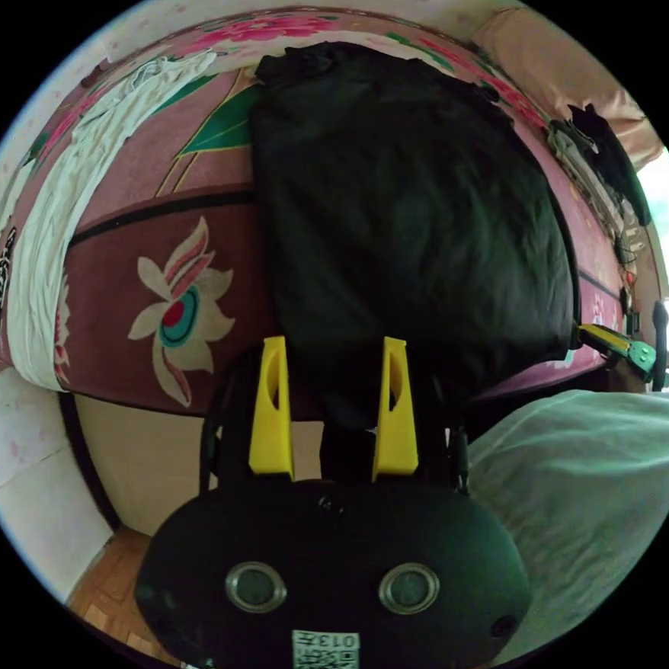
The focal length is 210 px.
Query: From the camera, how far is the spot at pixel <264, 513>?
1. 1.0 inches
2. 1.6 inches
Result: 2. 1.6 inches
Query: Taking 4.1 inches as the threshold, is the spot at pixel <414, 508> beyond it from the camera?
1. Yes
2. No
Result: 2. No
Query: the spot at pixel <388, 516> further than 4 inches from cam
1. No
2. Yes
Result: 1. No
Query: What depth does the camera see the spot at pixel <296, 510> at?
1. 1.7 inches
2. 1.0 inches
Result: 1. 1.7 inches
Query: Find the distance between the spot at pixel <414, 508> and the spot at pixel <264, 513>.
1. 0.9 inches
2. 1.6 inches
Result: 2. 1.6 inches
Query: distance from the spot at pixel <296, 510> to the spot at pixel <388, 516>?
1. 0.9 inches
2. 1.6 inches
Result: 1. 0.9 inches
